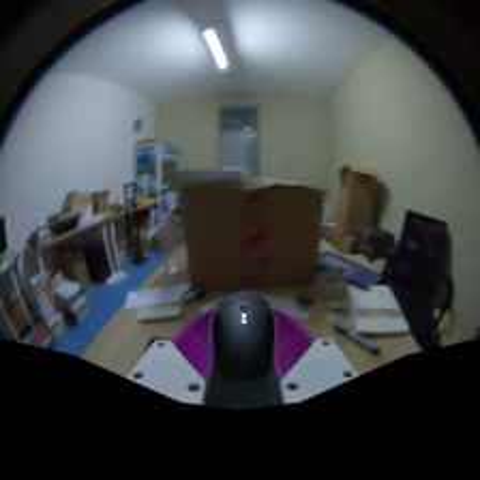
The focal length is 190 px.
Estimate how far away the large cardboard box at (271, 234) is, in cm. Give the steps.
Physical span ~ 38.5 cm
Opposite edges: (187, 238), (320, 232)
Span in pixels = sqrt((320 - 187)**2 + (238 - 232)**2) = 133 px
Depth = focal length * physical span / span in pixels = 190 * 38.5 / 133 = 55.0 cm
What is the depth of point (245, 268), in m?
0.543
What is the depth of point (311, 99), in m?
2.958
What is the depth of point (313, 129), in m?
3.180
